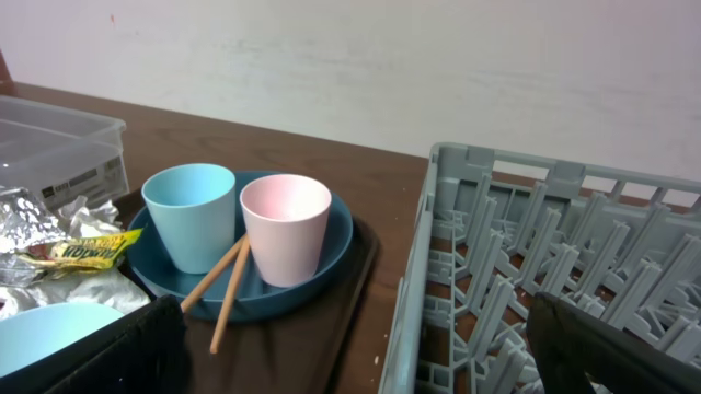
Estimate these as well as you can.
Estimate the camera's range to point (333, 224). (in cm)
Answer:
37.3 centimeters
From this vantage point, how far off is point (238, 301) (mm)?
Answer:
262 millimeters
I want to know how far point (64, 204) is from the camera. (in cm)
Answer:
34.6 centimeters
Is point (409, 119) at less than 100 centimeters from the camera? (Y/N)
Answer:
Y
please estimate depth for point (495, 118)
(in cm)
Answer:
54.0 centimeters
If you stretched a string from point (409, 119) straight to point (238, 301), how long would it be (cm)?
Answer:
42.1 centimeters
